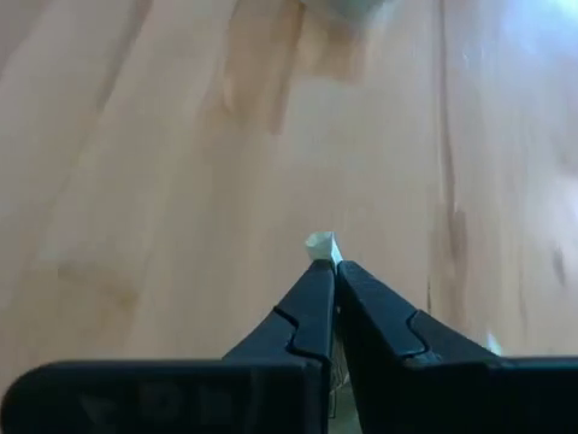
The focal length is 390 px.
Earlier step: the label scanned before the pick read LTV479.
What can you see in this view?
A black two-fingered gripper, a small pale object at its tips, a wooden surface and part of a pale object at the top edge.

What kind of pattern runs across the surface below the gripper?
Wood grain

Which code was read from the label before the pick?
LTV479

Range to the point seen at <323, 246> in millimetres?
108

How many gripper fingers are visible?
Two

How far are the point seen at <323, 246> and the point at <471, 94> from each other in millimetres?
206

